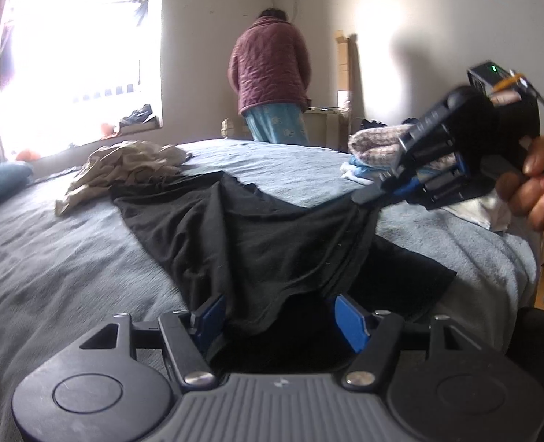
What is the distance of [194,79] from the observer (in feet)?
6.73

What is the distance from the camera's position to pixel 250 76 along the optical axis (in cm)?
129.6

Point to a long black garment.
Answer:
(249, 237)

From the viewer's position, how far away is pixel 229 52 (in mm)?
2108

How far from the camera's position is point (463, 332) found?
70mm

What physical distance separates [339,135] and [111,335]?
2042 mm

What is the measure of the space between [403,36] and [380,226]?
1729mm

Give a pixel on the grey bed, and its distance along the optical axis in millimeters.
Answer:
[58, 263], 286 millimeters

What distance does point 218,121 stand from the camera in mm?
2262

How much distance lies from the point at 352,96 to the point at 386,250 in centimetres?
190.2

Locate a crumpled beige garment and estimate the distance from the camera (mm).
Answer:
(128, 164), 636 mm

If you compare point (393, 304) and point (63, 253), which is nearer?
point (393, 304)

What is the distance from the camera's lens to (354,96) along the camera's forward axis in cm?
182.9

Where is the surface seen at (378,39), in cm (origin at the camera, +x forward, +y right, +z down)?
(149.9, 72.5, -128.5)

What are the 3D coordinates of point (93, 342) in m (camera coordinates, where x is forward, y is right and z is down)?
(0.070, -0.060, 0.039)

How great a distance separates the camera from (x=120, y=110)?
2.23 m

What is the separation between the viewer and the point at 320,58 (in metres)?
1.99

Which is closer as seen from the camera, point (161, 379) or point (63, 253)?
point (161, 379)

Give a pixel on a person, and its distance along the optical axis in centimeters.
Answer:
(271, 80), 126.2 centimeters

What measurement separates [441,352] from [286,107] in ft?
4.53

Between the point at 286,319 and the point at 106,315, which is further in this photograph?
the point at 106,315
